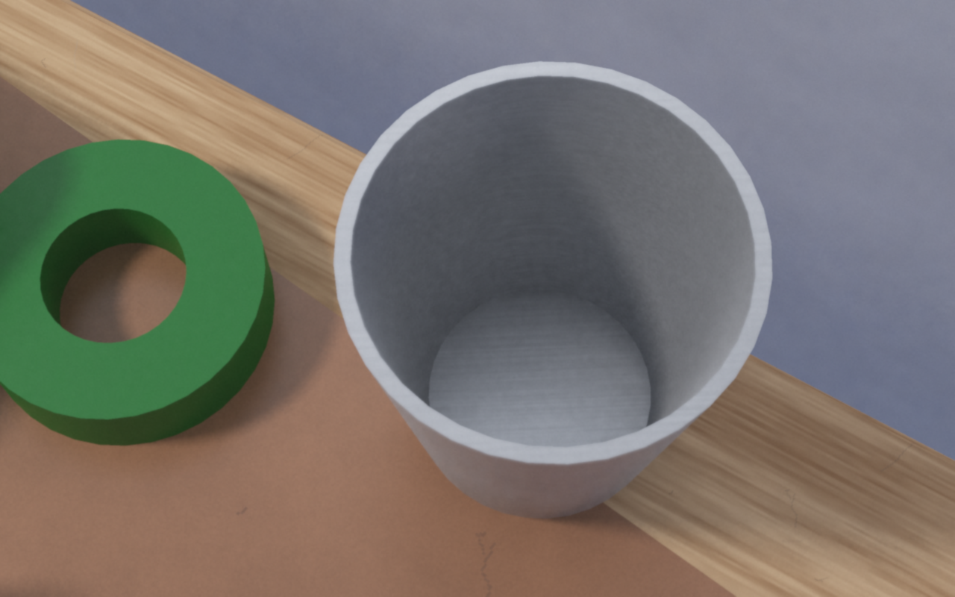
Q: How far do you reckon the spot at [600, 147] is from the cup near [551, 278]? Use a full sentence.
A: The vector from the spot at [600, 147] to the cup near [551, 278] has a length of 5.3 centimeters.
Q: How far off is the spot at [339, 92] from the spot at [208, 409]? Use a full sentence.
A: distance from the spot at [208, 409] to the spot at [339, 92] is roughly 65.6 centimeters
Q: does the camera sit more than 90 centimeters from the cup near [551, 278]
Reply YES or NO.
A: NO
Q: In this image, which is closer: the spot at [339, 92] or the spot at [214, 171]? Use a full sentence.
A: Of the spot at [339, 92] and the spot at [214, 171], the lower depth value goes to the spot at [214, 171].
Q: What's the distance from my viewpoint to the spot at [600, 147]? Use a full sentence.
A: The depth of the spot at [600, 147] is 34.0 centimeters.
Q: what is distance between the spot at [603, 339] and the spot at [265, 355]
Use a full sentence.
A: Measured point to point, the spot at [603, 339] and the spot at [265, 355] are 7.7 centimeters apart.
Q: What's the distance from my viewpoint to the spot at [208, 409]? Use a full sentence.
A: The depth of the spot at [208, 409] is 37.9 centimeters.
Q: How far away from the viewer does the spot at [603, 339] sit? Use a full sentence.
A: The range from the camera to the spot at [603, 339] is 38.6 centimeters.
